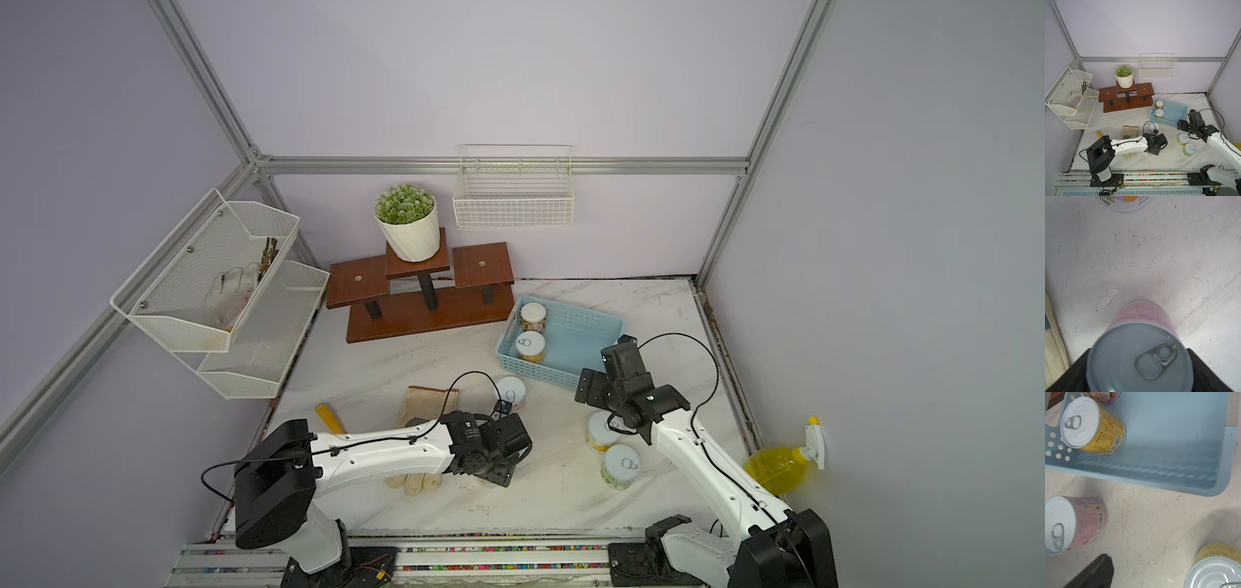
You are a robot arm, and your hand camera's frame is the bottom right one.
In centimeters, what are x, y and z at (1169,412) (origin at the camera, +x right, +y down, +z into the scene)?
(4.5, -12.4, 24.9)

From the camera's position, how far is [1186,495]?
228 mm

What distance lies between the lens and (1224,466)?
129 millimetres

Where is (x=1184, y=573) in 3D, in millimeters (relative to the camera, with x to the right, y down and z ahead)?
(61, 112, 222)

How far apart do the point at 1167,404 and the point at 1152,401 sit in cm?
3.1

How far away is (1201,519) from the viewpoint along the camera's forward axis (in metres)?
0.215

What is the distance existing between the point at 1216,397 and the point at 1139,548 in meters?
0.256

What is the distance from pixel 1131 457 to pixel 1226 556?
204 mm

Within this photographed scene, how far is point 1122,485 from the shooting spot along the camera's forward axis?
28.6 centimetres

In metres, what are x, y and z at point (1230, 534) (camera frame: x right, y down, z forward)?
(0.119, 0.058, 0.194)

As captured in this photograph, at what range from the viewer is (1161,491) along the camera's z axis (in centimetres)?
24.8

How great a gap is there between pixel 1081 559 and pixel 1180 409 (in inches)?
11.73

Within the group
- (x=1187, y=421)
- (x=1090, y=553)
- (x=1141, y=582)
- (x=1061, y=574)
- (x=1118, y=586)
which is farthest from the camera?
(x=1061, y=574)

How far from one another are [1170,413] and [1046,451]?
21.5 centimetres

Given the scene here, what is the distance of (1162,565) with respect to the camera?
0.239 m

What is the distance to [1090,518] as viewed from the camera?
264mm

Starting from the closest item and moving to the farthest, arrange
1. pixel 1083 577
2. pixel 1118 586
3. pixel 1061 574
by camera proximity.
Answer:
pixel 1083 577 → pixel 1118 586 → pixel 1061 574

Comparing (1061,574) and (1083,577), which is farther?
(1061,574)

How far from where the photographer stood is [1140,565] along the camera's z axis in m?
0.257

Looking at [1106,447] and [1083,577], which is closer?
[1083,577]

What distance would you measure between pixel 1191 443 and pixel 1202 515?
106 mm

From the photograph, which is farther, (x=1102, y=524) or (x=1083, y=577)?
(x=1102, y=524)

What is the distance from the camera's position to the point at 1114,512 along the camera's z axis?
29.0 cm
